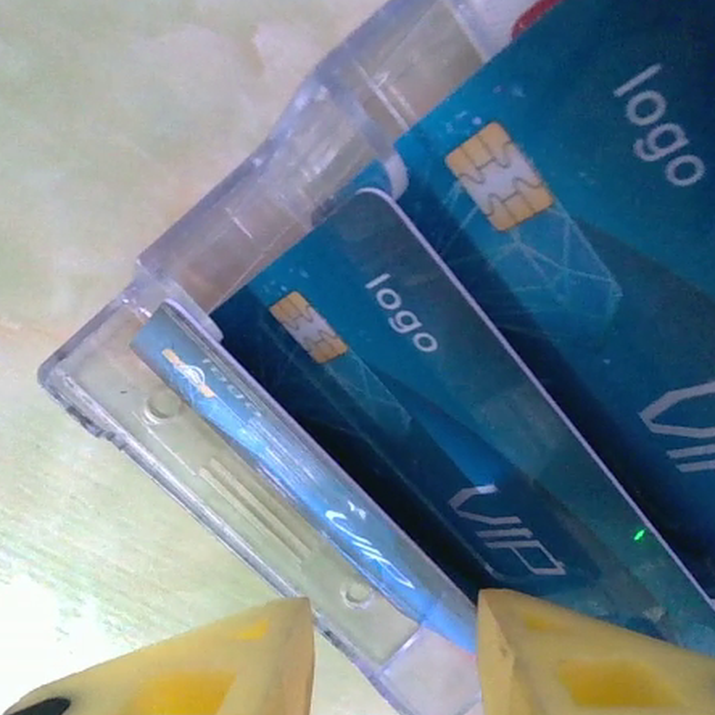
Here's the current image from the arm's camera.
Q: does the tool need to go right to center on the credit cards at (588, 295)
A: Yes
